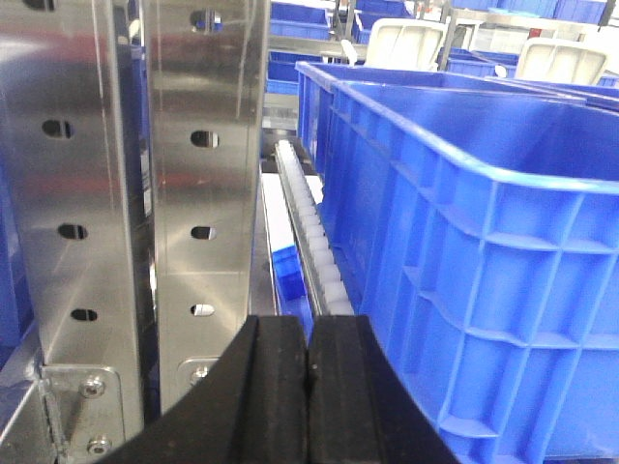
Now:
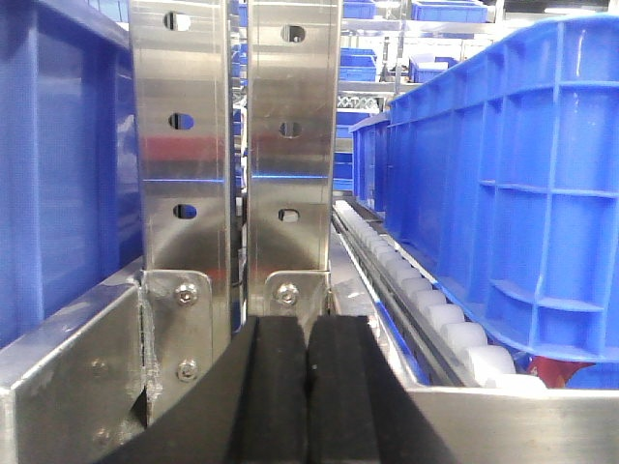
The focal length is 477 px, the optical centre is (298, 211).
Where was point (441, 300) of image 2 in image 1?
hidden
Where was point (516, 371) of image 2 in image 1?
hidden
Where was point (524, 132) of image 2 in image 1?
[447, 265]
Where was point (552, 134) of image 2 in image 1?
[473, 280]
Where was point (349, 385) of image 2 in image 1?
on the gripper
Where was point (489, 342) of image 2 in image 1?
hidden
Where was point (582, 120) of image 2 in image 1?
[505, 271]
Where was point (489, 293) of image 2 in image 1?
hidden
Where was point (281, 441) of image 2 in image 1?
on the gripper
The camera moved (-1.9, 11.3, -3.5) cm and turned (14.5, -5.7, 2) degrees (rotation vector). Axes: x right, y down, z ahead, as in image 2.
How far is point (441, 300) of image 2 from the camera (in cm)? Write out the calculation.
In image 1: hidden, so can't triangulate
Depth by eye: about 33.8 cm
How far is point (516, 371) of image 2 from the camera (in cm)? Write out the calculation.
In image 1: hidden, so can't triangulate
Depth by eye: about 26.8 cm
